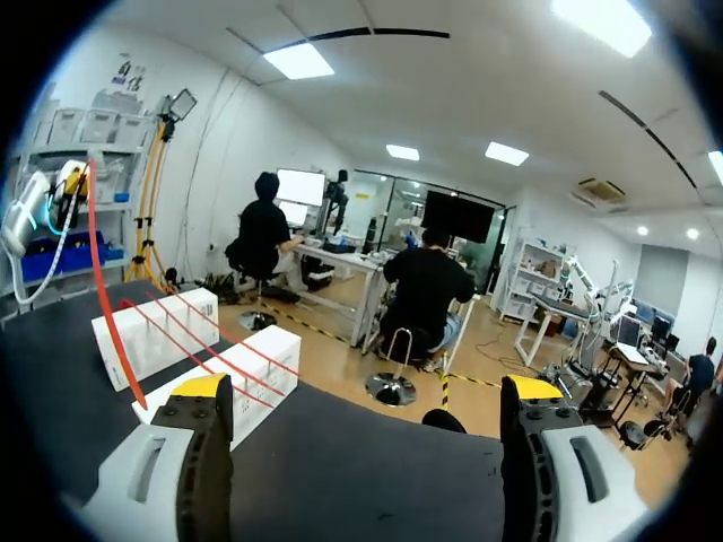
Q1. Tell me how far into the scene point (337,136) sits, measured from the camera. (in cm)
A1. Roughly 405.7 cm.

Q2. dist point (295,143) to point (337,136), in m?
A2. Roughly 1.017 m.

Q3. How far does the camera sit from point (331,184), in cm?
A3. Roughly 313.5 cm.

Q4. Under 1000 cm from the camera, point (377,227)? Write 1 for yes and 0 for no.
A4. 1

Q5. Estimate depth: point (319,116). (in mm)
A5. Roughly 3227 mm.

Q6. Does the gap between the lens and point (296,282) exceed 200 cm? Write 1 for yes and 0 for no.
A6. 1

